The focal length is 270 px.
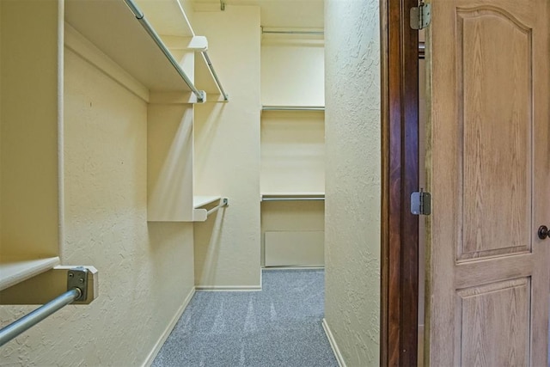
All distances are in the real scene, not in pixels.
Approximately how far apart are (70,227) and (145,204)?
618mm

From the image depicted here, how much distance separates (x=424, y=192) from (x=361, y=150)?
358 mm

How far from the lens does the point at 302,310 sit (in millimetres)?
2254

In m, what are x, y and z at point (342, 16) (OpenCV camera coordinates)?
(0.39, -0.97, 1.56)

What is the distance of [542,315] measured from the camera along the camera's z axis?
117cm

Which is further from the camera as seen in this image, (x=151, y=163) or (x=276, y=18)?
(x=276, y=18)

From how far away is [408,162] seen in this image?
104 centimetres

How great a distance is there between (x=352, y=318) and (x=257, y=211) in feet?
4.92

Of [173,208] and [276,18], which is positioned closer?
[173,208]

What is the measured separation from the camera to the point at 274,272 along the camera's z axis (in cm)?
319

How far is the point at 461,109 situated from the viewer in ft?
3.38

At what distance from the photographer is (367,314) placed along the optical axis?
47.6 inches

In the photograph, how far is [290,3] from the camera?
2.70m

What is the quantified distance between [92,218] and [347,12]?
1626 mm

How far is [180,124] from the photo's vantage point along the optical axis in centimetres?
167

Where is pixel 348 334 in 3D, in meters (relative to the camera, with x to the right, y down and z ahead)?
(0.40, 0.82, 1.46)

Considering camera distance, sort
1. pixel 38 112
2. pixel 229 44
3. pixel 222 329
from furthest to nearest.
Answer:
pixel 229 44 → pixel 222 329 → pixel 38 112

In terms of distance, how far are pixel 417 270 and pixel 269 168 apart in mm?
2424

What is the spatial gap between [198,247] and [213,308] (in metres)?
0.62

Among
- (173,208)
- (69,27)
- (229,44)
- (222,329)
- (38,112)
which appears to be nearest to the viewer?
(38,112)

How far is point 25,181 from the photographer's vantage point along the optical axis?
0.55 m

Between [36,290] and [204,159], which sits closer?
[36,290]

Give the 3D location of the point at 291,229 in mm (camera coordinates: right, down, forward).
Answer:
(206, 571, 3295)
